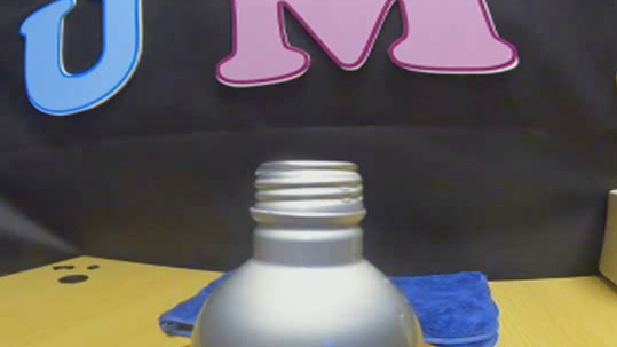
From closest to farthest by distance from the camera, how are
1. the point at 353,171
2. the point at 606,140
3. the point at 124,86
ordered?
the point at 353,171, the point at 606,140, the point at 124,86

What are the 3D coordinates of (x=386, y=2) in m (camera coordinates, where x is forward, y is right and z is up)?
(0.384, 0.091, 0.232)

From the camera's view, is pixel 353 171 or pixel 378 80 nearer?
pixel 353 171

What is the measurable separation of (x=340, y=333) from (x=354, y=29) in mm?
405

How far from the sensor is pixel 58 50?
17.67 inches

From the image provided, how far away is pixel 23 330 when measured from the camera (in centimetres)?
30.3

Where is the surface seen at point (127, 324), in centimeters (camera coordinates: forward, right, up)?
(35.1, -21.1, -19.4)

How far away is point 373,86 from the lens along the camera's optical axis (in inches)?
16.26

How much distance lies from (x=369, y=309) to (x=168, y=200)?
484mm

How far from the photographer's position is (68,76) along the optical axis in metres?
0.46

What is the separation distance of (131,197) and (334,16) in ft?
1.36

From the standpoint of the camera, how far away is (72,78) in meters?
0.46

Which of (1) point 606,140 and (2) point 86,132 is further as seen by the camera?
(2) point 86,132

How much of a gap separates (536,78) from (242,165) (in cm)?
39.3

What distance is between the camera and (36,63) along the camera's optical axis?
44.5 cm

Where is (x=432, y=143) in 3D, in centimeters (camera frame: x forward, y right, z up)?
(41.3, 14.6, 4.2)

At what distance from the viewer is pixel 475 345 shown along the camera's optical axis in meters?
0.27

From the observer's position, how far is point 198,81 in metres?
0.46

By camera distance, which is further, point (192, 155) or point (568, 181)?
point (192, 155)

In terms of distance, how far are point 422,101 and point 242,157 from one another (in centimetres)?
23.9

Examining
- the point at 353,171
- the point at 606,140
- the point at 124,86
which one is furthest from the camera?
the point at 124,86

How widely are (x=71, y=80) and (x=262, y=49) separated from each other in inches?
12.12

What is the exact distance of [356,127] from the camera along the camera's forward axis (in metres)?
0.43
